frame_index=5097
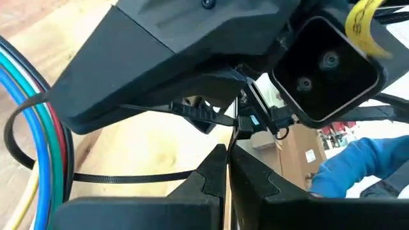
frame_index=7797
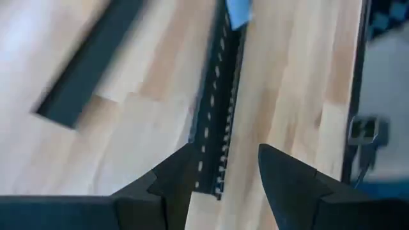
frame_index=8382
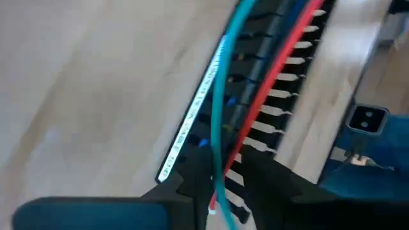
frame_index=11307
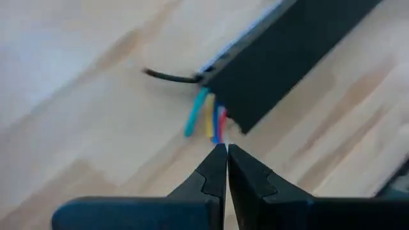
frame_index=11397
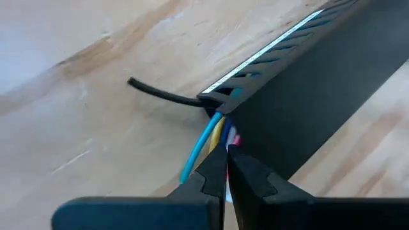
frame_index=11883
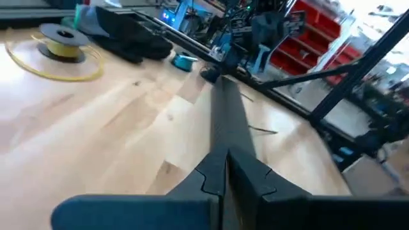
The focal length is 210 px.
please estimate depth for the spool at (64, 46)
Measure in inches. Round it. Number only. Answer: 13
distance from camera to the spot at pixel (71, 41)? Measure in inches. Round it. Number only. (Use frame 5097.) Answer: 7
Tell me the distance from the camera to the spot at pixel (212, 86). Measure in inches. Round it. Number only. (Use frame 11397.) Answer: 5
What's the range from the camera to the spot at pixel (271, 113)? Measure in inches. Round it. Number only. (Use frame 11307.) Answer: 8
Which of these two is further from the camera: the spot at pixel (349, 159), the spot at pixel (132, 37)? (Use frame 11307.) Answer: spot at pixel (349, 159)
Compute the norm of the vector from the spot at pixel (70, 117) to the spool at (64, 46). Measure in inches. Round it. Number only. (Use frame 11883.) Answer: 6
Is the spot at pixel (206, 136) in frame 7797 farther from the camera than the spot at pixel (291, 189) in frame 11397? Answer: Yes.
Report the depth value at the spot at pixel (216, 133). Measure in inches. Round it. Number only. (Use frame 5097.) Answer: 14
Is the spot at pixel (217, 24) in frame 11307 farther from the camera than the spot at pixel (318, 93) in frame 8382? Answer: No.
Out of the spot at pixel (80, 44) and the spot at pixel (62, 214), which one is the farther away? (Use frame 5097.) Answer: spot at pixel (80, 44)
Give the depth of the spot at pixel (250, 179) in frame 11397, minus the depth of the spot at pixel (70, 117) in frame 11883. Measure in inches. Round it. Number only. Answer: -7
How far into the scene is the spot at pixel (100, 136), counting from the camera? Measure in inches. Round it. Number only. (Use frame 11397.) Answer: 4
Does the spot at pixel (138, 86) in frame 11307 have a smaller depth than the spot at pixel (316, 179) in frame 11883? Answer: Yes.
